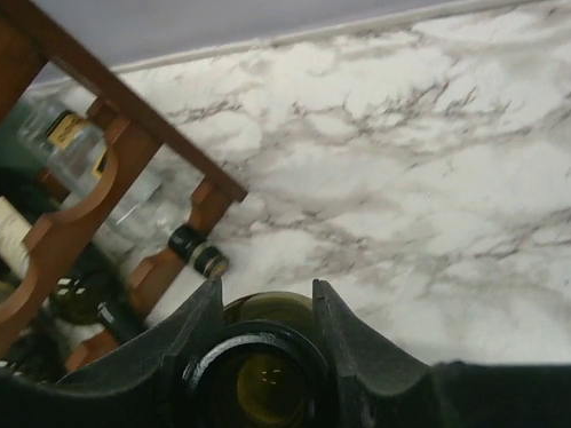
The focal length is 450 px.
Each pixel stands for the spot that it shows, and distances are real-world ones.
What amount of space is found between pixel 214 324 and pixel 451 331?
25.0cm

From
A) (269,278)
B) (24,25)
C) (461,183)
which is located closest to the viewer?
(24,25)

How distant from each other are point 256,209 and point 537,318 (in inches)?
9.86

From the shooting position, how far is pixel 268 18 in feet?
1.629

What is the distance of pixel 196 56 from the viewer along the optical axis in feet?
1.808

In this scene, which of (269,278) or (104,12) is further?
(104,12)

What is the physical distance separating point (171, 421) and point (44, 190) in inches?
18.39

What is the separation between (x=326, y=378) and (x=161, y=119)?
0.280m

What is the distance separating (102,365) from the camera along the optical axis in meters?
0.081

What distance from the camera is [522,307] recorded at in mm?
313

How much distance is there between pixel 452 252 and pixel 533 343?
8.5cm

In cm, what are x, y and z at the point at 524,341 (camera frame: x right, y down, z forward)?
(16.6, 8.8, 30.4)

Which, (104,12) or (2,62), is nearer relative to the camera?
(2,62)

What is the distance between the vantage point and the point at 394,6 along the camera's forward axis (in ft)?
1.494

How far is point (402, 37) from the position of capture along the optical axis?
0.440 metres

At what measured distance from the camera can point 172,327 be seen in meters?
0.101

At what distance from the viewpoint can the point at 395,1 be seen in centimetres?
45.2

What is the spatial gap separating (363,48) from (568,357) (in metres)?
0.327

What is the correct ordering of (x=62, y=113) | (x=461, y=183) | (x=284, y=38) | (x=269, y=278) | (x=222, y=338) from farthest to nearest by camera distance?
1. (x=284, y=38)
2. (x=62, y=113)
3. (x=269, y=278)
4. (x=461, y=183)
5. (x=222, y=338)

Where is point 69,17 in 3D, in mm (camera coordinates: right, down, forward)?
(-256, -232, 536)

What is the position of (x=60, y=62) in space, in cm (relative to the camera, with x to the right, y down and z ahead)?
(-13.3, -9.0, 26.8)

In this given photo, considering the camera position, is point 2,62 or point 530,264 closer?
point 2,62

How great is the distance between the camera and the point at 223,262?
0.389 m
